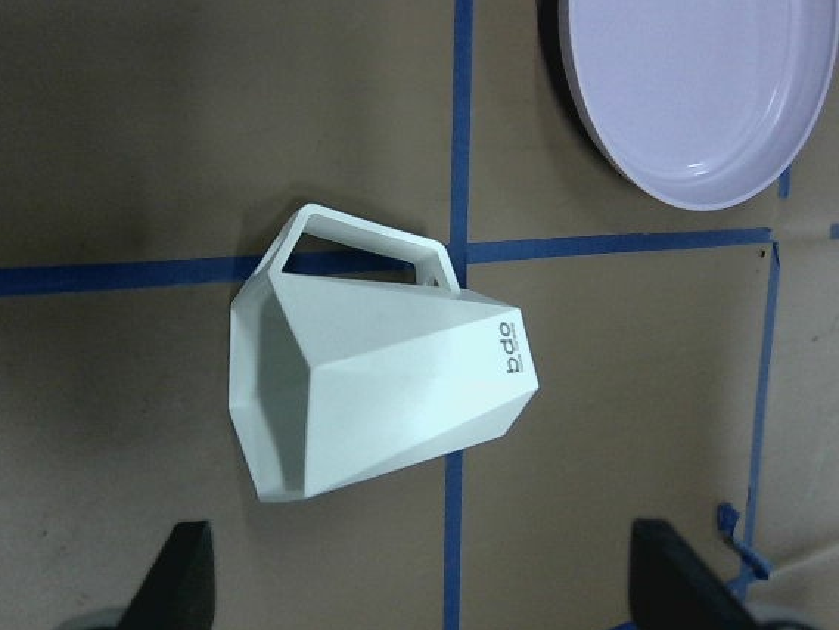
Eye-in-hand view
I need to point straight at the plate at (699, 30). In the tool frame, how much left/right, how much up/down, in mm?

Right by 163 millimeters; up by 171 millimeters.

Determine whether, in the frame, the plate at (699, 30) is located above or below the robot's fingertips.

Above.

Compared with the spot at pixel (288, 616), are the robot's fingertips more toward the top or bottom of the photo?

Top.

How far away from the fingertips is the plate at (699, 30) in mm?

322 millimeters.

